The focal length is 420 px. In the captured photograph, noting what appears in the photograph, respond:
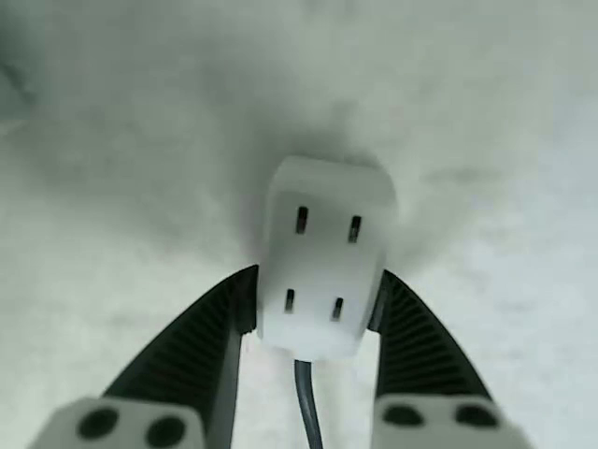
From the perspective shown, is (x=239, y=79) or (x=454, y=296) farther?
(x=454, y=296)

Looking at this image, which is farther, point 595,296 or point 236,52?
point 595,296

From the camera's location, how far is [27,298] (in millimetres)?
157

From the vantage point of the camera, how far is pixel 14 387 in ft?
0.584

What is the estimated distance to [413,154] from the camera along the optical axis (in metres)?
0.132

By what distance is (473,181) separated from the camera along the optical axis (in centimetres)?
13.5

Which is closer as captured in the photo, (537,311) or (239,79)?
(239,79)

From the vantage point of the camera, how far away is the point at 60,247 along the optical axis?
5.77 inches

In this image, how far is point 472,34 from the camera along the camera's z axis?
11.7 centimetres

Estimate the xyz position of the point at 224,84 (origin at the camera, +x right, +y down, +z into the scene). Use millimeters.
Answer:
(-20, -39, 122)

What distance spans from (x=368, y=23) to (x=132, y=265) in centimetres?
10.9

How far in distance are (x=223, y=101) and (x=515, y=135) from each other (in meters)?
0.088

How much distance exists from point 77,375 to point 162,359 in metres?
0.102

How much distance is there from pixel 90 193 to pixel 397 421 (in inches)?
4.45

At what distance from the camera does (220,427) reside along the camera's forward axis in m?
0.089

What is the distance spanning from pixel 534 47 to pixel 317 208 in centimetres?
7.7

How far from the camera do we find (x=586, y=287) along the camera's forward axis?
150 millimetres

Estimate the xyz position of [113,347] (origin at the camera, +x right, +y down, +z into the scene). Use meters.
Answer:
(-0.070, 0.050, 0.166)

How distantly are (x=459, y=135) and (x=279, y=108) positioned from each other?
0.055 metres

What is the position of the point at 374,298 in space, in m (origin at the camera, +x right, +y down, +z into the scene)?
(0.023, 0.022, 0.119)

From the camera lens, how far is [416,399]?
0.081 metres
